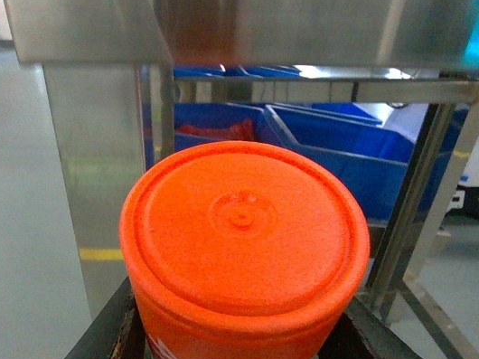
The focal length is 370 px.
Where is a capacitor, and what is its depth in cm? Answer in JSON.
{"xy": [244, 251], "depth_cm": 6.4}
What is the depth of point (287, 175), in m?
0.07
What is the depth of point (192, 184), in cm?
7.2
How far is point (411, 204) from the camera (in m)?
0.82
